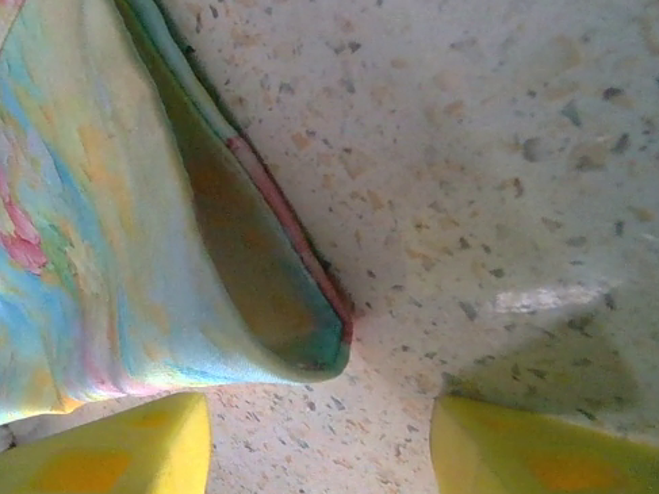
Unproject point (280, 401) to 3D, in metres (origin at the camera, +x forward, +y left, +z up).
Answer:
(0.128, 0.012, -0.037)

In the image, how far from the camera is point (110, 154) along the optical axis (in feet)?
0.33

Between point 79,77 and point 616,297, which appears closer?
point 616,297

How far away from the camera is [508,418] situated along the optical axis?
0.262ft

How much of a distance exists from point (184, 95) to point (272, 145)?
0.02 meters

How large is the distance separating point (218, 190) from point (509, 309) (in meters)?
0.05

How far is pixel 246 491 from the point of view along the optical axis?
174 mm

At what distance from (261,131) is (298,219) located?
16 mm

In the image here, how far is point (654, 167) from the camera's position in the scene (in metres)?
0.05

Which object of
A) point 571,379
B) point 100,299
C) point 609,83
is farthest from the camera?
point 100,299

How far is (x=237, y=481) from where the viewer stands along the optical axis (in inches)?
6.88

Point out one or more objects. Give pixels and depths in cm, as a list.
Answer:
- softer sheen [541,295]: 6.8 cm

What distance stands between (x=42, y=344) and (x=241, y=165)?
0.578 ft

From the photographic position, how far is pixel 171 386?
0.394ft

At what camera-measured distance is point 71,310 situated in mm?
178

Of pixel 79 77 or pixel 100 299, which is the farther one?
pixel 100 299

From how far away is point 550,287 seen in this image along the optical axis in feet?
0.22

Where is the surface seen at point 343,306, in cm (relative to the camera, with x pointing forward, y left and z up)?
(9.3, -0.2, -1.0)
